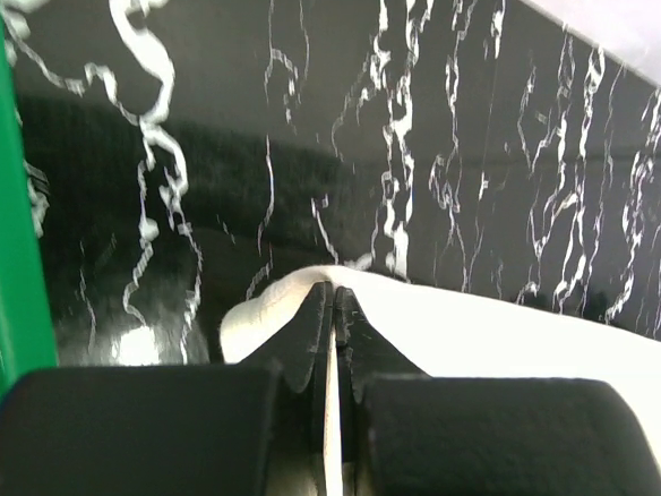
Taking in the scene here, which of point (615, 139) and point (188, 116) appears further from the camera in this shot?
point (615, 139)

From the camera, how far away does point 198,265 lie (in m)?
0.198

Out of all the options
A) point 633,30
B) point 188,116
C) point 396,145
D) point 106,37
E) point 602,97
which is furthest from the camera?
point 602,97

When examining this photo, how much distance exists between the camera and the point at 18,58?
0.154 metres

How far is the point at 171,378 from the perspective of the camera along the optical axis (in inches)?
1.36

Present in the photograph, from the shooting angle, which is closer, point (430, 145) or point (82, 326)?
point (82, 326)

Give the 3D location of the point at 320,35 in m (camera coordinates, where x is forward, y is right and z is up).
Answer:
(0.216, -0.005, 0.105)

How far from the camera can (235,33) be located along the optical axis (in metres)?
0.193

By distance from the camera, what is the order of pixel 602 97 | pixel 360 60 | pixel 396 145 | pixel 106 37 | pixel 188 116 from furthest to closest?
pixel 602 97 → pixel 396 145 → pixel 360 60 → pixel 188 116 → pixel 106 37

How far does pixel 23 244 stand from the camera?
0.361 ft

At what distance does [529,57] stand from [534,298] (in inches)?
7.21

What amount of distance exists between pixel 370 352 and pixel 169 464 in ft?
0.208

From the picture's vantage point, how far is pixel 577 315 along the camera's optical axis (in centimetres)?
39.1

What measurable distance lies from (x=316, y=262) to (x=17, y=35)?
151 millimetres

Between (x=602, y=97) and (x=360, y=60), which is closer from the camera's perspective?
(x=360, y=60)

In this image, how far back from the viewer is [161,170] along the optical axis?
0.603ft

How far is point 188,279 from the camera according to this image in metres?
0.196

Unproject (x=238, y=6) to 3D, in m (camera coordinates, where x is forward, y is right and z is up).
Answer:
(0.192, -0.040, 0.106)

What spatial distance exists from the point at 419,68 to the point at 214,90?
0.125 m

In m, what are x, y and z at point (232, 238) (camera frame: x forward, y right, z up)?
(0.205, -0.045, 0.004)

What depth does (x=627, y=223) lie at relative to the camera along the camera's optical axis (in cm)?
42.5

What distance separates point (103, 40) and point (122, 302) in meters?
0.102

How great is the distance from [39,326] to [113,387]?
102mm
